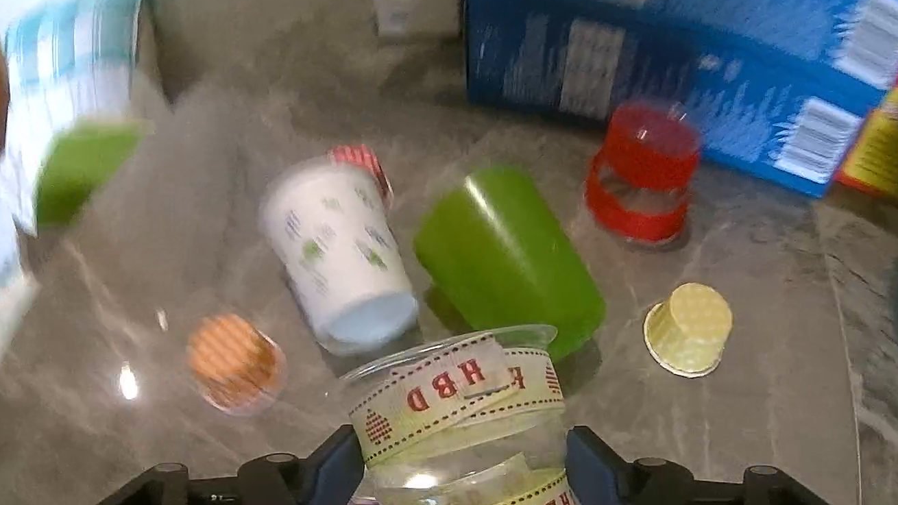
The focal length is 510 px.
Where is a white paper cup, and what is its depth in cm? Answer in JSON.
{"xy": [341, 255], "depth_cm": 23.2}
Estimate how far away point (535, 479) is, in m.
0.120
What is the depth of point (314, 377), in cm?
26.0
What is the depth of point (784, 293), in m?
0.293
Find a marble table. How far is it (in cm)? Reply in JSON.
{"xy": [746, 441], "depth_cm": 23.9}
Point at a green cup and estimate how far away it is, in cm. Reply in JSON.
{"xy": [506, 262], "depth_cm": 22.3}
